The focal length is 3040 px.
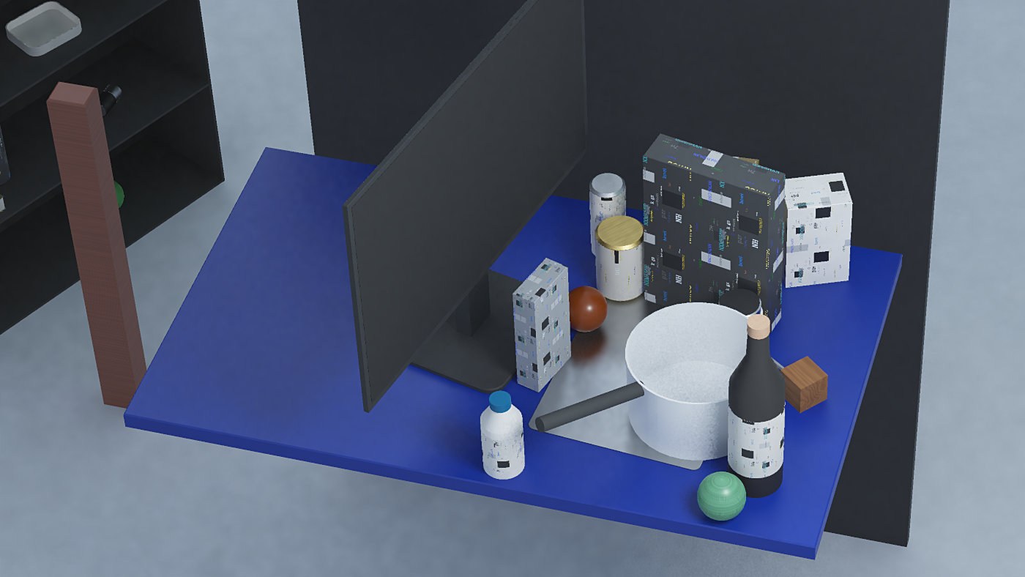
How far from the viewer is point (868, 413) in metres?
5.063

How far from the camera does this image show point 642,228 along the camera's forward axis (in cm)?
440.4

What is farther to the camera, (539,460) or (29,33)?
(29,33)

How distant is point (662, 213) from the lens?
431.6 cm

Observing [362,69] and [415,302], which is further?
[362,69]

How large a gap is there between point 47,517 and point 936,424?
1599mm

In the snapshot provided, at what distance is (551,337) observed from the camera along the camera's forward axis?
4292mm

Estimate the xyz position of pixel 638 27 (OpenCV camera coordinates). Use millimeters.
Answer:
(193, -399, 4634)

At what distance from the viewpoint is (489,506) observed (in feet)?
17.614

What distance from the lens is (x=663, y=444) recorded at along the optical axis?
4.216 meters

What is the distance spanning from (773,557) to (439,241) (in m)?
1.328

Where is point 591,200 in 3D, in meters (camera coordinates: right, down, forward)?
(0.115, -0.129, 4.453)

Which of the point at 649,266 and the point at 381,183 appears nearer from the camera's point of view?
the point at 381,183

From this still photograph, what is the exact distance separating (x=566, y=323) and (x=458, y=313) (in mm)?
167

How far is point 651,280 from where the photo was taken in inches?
174.02

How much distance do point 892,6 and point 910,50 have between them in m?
0.084

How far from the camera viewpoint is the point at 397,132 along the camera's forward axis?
4.934 meters
